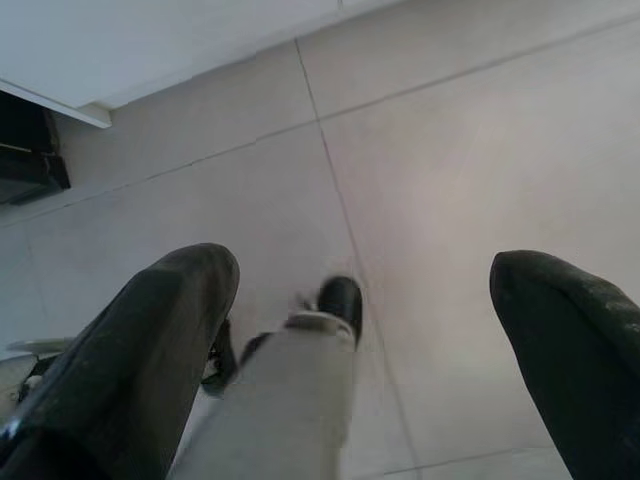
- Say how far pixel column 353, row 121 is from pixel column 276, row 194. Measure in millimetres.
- They're about 169 mm apart.
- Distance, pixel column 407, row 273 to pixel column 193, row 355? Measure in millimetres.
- approx 569 mm
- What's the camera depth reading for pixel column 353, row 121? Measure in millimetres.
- Somewhere near 628 mm.
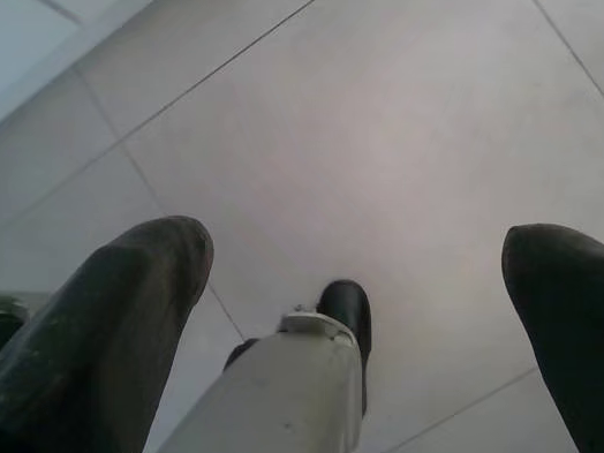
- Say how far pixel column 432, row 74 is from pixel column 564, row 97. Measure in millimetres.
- They're about 169 mm apart.
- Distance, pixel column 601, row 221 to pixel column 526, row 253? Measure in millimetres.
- approx 599 mm
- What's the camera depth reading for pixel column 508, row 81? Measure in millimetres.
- Somewhere near 596 mm.
